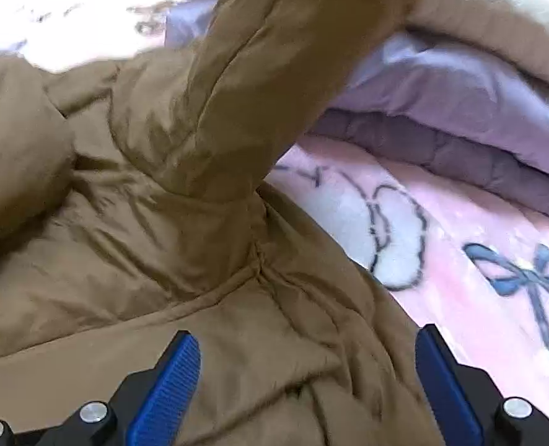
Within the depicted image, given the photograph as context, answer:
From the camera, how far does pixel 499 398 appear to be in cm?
7.1

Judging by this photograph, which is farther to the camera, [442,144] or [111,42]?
[111,42]

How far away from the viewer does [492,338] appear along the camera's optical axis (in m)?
0.213

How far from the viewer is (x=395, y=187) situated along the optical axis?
12.36 inches

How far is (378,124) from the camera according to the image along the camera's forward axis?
1.071ft

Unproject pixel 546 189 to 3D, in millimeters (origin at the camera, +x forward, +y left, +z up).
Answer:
(324, -280, 38)

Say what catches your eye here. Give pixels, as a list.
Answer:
- coat [130, 260]

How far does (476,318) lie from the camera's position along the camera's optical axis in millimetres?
224

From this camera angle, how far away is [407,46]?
278mm

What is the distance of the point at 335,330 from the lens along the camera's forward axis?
17.3 centimetres

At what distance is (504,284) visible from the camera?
25.3cm

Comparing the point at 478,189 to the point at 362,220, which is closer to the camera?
the point at 362,220

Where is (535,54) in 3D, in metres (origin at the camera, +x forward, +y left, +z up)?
(0.271, -0.238, 0.164)

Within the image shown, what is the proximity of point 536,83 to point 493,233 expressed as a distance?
0.538 ft

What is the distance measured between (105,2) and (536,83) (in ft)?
2.484

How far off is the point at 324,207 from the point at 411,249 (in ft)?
0.231

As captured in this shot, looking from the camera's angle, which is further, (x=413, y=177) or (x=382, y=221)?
(x=413, y=177)

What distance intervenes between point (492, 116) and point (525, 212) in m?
0.118
